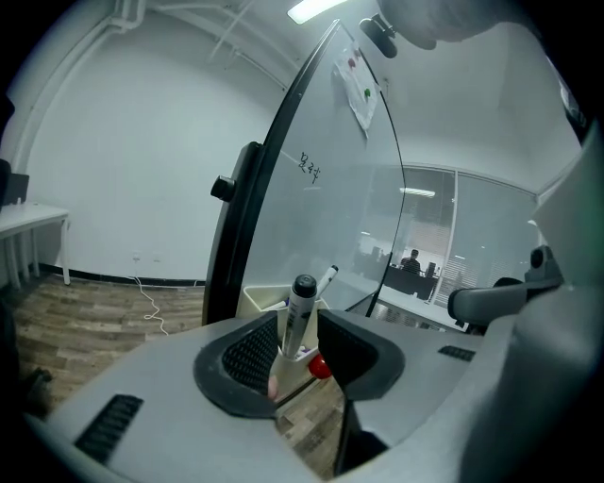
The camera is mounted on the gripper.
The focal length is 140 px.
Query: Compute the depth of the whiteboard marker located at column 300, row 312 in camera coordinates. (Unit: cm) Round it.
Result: 10
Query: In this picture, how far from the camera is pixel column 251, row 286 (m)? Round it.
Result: 0.18
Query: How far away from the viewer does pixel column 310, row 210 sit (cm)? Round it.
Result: 22
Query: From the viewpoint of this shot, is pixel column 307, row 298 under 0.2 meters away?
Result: Yes
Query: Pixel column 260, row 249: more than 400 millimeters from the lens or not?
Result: No
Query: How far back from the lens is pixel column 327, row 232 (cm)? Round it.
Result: 28
